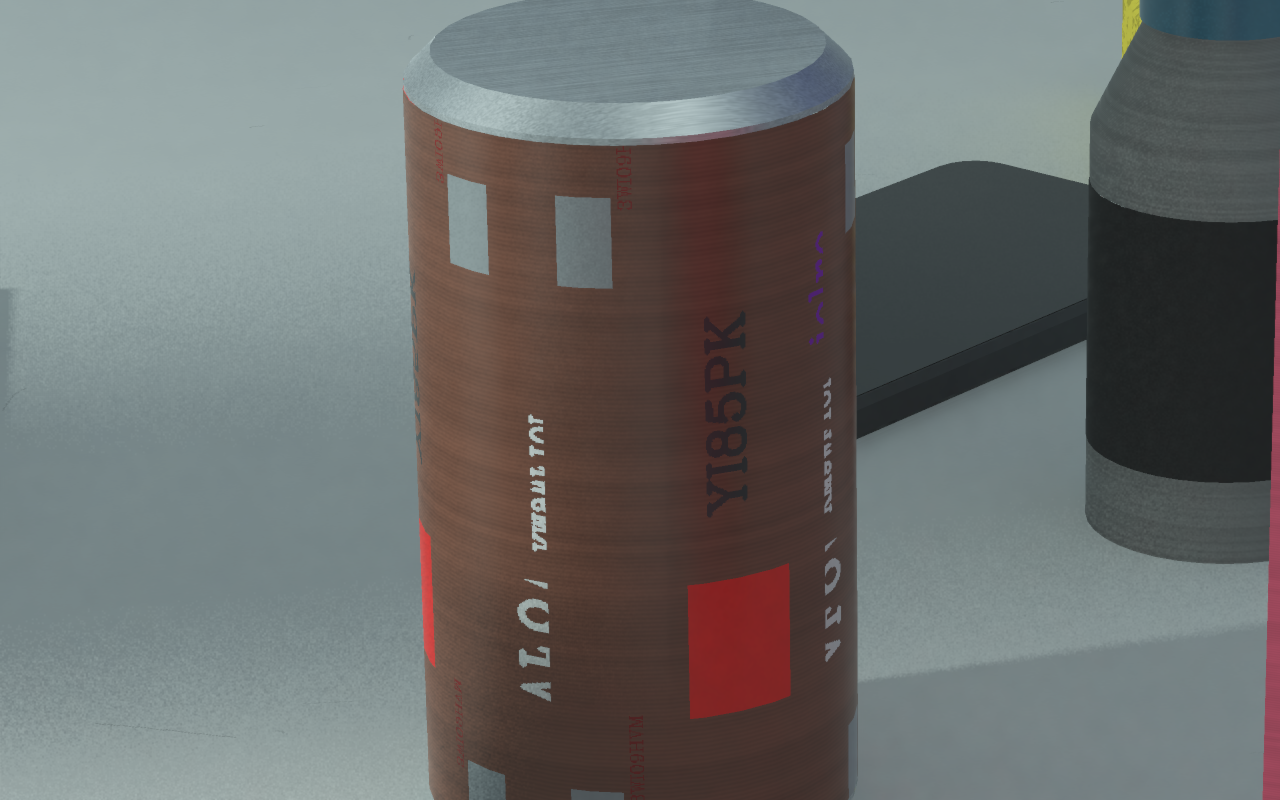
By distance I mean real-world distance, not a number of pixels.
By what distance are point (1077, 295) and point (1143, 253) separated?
0.394ft

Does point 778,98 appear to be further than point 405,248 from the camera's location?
No

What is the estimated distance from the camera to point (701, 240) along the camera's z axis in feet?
2.32

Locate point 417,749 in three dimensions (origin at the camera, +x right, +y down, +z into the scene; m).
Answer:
(-0.035, 0.055, 0.792)

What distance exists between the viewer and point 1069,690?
2.651 feet

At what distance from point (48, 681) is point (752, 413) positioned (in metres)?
0.16

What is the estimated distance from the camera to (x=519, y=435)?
0.72 m

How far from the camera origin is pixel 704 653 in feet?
2.39

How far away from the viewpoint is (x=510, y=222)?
2.323 feet

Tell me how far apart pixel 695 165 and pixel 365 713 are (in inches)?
5.62

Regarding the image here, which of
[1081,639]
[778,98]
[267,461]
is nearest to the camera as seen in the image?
[778,98]

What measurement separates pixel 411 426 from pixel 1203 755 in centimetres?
20.0

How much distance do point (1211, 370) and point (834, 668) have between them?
127 millimetres

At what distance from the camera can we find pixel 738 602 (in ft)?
2.39

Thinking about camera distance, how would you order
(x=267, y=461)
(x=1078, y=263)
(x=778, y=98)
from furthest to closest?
(x=1078, y=263)
(x=267, y=461)
(x=778, y=98)

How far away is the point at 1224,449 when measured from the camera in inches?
33.42

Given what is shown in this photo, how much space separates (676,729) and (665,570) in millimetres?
25

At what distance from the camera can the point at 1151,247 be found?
84.1 centimetres

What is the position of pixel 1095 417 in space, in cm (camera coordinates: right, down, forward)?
(7.9, 0.3, 86.4)

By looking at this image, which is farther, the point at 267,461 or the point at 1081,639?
the point at 267,461

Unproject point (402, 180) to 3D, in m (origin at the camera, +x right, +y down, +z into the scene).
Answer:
(-0.051, -0.047, 1.065)

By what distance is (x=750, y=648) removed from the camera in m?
0.73
